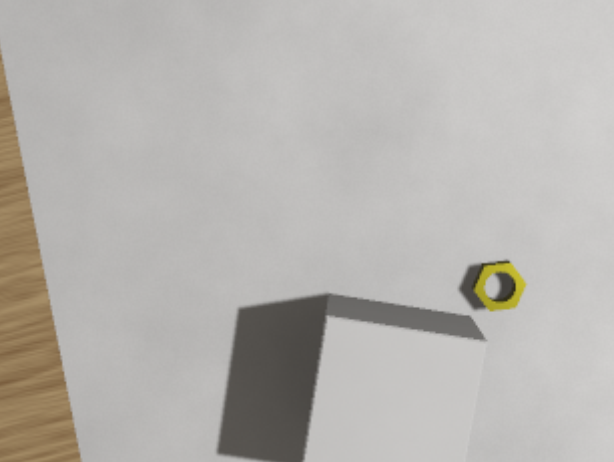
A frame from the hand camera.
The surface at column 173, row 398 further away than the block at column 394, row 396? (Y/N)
Y
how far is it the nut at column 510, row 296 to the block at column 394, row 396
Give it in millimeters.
around 67mm
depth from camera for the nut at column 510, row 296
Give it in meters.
around 0.394m
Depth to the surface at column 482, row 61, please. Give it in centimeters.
around 39.3cm
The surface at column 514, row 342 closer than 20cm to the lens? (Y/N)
N
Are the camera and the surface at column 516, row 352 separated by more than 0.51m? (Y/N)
N
